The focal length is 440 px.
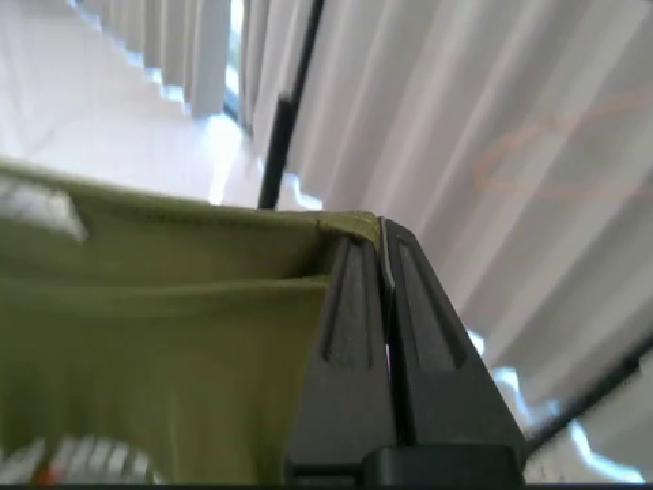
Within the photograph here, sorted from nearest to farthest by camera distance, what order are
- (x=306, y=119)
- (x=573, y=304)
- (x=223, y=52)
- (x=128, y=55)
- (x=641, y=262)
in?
(x=641, y=262) → (x=573, y=304) → (x=306, y=119) → (x=223, y=52) → (x=128, y=55)

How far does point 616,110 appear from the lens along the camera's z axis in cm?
102.0

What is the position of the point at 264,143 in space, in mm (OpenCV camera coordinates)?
(-274, -449, 1969)

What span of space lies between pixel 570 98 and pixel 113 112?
1.85 metres

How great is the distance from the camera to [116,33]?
8.254ft

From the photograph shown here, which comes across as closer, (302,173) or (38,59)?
(302,173)

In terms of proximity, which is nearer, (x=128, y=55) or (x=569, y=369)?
(x=569, y=369)

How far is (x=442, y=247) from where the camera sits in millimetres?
1492

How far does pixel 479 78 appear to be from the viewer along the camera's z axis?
1.24m

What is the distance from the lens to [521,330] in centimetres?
132.7

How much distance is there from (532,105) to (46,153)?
1.70 meters

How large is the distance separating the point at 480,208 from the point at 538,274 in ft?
0.86

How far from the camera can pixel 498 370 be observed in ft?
4.62

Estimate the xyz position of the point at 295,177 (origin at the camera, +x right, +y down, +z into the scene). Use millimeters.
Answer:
(-135, -298, 1968)

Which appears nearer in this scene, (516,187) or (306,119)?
(516,187)

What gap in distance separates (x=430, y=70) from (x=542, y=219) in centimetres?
55.9

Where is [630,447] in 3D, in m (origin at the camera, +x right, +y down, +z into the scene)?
(0.864, 0.575, 1.213)

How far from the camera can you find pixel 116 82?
87.02 inches

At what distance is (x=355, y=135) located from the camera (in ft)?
5.23

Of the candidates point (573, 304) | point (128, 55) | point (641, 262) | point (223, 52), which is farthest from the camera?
point (128, 55)

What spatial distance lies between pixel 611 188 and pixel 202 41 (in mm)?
1740

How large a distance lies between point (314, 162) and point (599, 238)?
108.3 cm

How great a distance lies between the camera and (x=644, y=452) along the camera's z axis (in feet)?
3.94
